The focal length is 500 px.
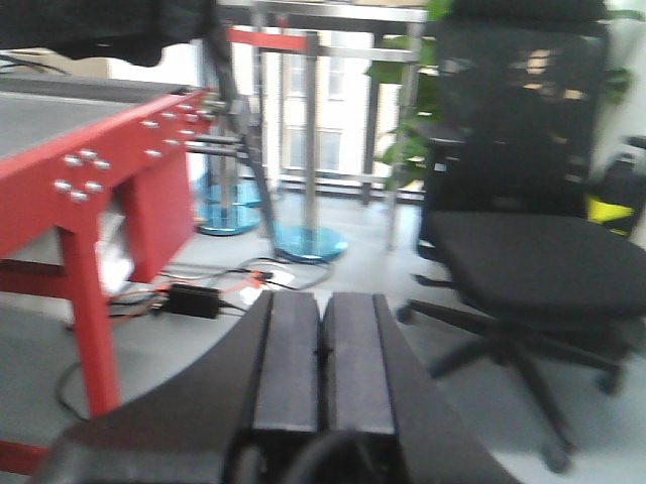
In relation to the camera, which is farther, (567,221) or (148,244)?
(567,221)

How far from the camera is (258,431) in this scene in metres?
0.068

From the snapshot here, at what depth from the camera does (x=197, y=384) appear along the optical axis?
7.7 cm

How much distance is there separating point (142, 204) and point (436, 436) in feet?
2.906

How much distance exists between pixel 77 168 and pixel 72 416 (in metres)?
0.820

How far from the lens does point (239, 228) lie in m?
2.287

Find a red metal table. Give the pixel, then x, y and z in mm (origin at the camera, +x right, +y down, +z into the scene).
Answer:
(70, 150), at (-310, -85, 635)

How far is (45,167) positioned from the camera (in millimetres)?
602

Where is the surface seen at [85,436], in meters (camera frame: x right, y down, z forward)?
(-0.028, 0.027, 0.060)

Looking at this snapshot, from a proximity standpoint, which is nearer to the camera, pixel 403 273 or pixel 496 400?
pixel 496 400

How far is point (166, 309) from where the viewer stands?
1.727 m

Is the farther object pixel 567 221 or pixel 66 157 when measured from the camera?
pixel 567 221

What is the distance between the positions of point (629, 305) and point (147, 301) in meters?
1.435

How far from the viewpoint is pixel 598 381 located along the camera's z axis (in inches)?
56.43

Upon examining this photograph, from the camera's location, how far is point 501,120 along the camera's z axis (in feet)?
5.033

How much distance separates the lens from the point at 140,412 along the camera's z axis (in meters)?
0.068

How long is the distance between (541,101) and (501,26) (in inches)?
10.70

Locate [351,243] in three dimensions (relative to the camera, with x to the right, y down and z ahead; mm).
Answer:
(172, 117, 2249)
